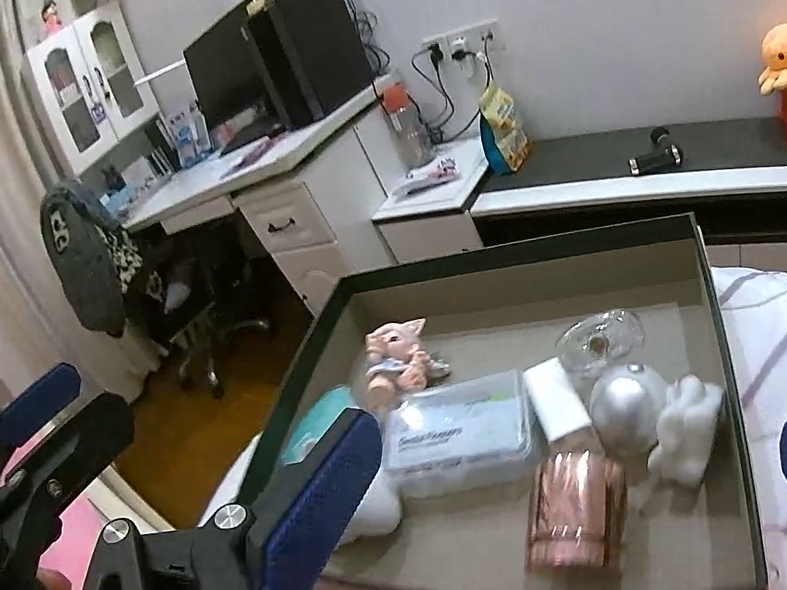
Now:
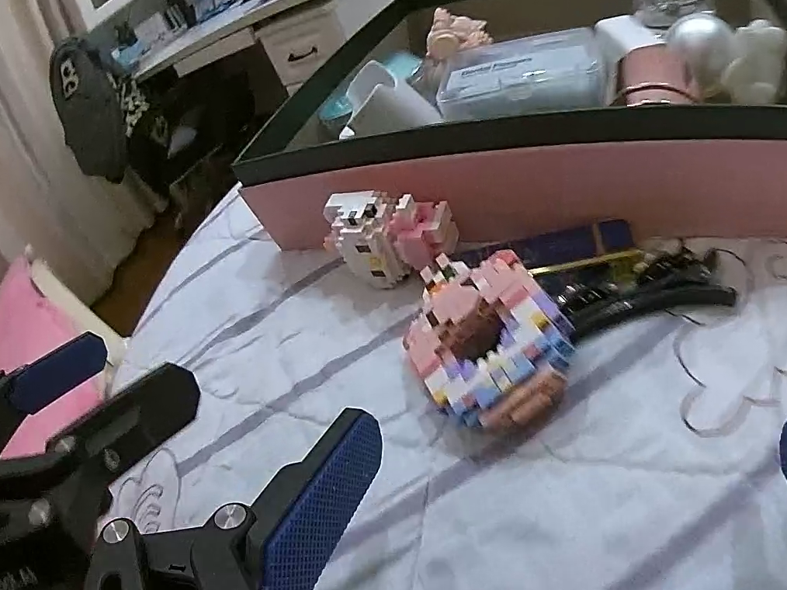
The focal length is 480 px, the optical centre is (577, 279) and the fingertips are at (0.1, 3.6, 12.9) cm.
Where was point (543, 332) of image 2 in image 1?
out of view
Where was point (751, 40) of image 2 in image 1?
[678, 425]
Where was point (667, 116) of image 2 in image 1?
[579, 586]
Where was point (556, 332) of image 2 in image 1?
out of view
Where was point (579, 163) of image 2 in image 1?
out of view
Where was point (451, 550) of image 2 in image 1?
out of view
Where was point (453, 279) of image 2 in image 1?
out of view
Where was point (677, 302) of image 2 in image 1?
out of view
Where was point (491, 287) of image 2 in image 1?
out of view
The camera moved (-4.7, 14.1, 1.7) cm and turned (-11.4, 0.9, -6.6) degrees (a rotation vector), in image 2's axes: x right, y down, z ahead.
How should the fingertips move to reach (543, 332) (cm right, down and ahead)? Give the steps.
Same point in image 1: out of view, so can't triangulate
Depth ≈ 13.9 cm
Right of the camera = (x - centre x) · depth / focal length = (543 - 577) · 13.9 / 480 = -1.0 cm
Down from the camera = (y - centre y) · depth / focal length = (332 - 279) · 13.9 / 480 = 1.5 cm
From the fingertips = (right, down, depth) - fingertips = (-1.0, 1.5, 13.9) - (0.1, 3.6, 12.9) = (-1.1, -2.1, 1.0) cm
Would closing now pinch that exact spot? maybe
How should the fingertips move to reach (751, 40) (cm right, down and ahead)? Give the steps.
Same point in image 1: (678, 425)
Lens distortion: too large to triangulate
Depth ≈ 19.7 cm
Right of the camera ≈ 8.3 cm
Down from the camera ≈ -11.3 cm
From the fingertips = (right, down, depth) - fingertips = (8.3, -11.3, 19.7) - (0.1, 3.6, 12.9) = (8.2, -14.9, 6.8) cm
Would closing now pinch that exact spot? no
